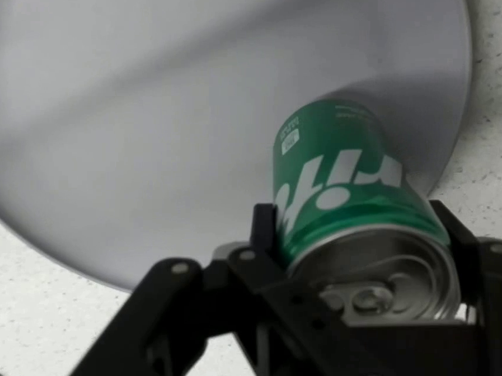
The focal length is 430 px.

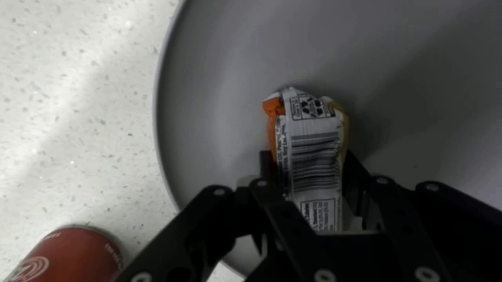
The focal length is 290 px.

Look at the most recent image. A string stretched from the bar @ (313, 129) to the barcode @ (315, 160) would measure 1.7 centimeters.
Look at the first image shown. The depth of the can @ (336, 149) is 15.8 centimeters.
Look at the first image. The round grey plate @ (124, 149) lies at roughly 23.9 centimeters from the camera.
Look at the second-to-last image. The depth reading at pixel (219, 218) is 26.5 centimeters.
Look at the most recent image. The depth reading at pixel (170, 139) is 16.4 centimeters.
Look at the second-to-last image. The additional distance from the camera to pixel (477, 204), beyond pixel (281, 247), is 12.5 centimeters.
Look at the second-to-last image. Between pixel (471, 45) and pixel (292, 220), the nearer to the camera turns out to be pixel (292, 220).
